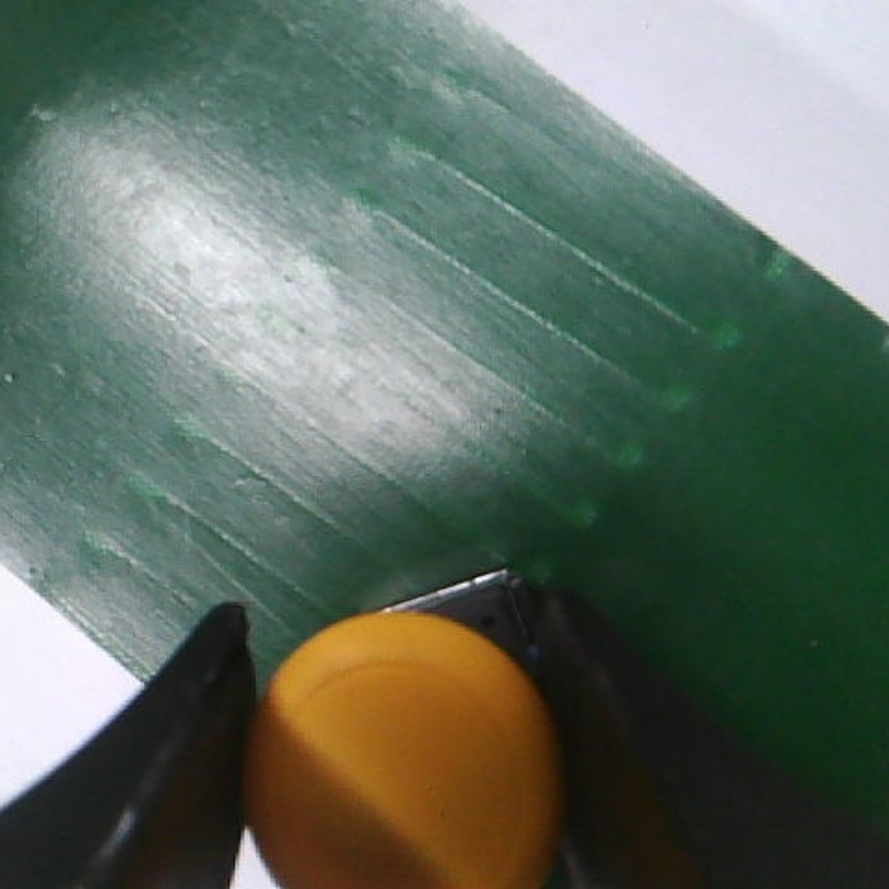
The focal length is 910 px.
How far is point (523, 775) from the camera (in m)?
0.095
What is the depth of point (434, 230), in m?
0.185
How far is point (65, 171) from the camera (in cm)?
19.1
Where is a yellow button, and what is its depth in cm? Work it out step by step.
Position in the image: (406, 760)
Endpoints: (249, 751), (558, 751)
Size in pixels = 558 - 249 = 309 px
Real size ≈ 3.4 cm
Depth = focal length · real size / size in pixels = 910 · 3.4 / 309 = 10.0 cm
